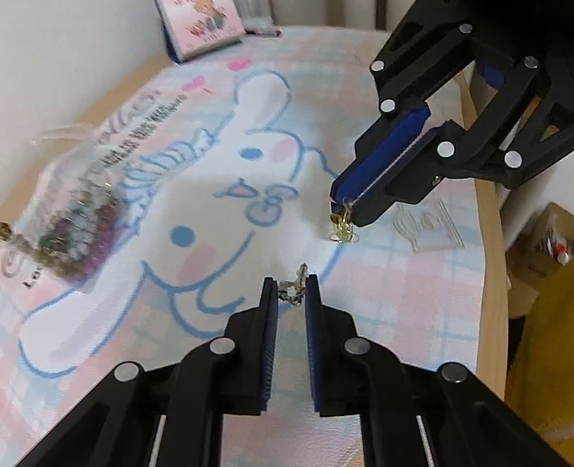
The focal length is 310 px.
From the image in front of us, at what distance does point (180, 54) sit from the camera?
1.199ft

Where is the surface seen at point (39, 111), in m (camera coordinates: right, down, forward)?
(-0.332, -0.154, 0.289)

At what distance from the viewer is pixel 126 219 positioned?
0.209 meters

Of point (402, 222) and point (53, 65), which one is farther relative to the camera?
point (53, 65)

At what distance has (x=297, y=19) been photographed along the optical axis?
57.2 centimetres

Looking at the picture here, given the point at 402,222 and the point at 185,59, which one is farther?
the point at 185,59

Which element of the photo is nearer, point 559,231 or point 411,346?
point 411,346

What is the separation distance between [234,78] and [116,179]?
0.188 metres

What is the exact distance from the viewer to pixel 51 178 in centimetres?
24.2

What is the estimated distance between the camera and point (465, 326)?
0.141m

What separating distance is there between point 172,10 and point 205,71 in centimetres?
11.9

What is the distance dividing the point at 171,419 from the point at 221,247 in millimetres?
135

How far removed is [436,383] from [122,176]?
25.5 cm

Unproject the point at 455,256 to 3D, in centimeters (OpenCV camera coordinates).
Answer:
(10.0, 1.5, 16.5)

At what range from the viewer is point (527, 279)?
771 mm

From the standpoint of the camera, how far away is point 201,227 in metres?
0.196

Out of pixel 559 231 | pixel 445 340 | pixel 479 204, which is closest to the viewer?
pixel 445 340

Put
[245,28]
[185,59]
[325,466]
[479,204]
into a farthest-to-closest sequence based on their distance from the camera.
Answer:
[245,28] > [185,59] > [479,204] > [325,466]

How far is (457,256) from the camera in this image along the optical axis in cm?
16.4

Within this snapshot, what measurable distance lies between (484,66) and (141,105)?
349mm

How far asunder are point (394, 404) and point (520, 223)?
0.963 meters

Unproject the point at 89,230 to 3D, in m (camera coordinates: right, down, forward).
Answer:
(-0.129, 0.000, 0.173)

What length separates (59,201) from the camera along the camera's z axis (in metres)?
0.230
